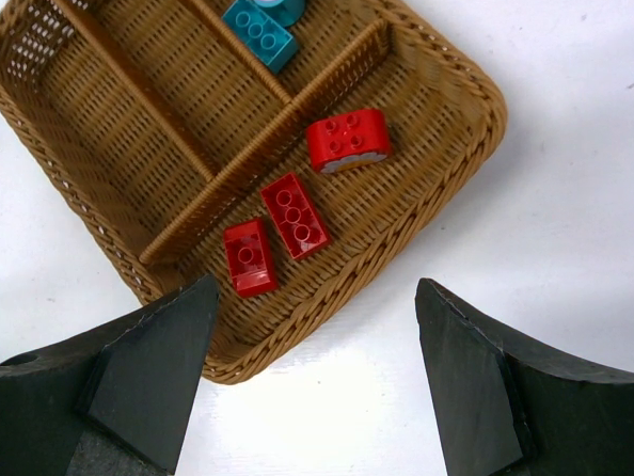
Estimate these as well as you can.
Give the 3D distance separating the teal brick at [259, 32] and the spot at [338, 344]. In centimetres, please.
27.1cm
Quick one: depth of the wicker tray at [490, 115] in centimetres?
27.4cm
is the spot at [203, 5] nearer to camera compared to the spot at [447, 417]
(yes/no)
no
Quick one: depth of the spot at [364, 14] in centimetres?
32.6cm
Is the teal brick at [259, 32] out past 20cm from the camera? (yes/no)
yes
